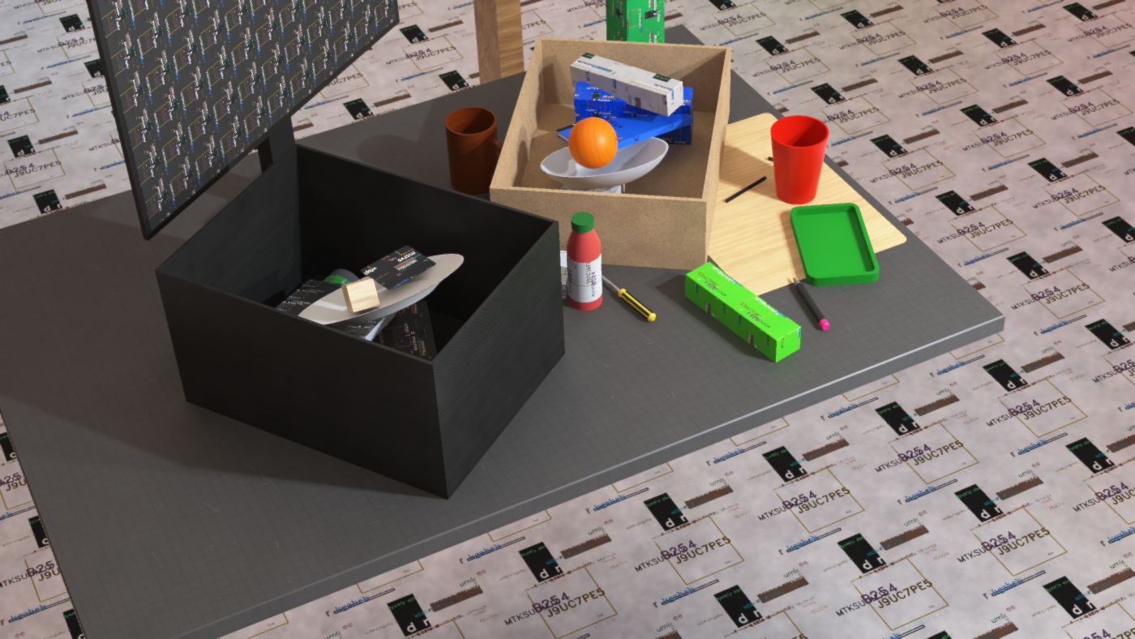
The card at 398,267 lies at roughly 224 cm from the camera.
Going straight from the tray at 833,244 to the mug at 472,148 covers 54 cm.
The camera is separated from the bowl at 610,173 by 246 cm.
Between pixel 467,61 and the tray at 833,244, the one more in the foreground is the tray at 833,244.
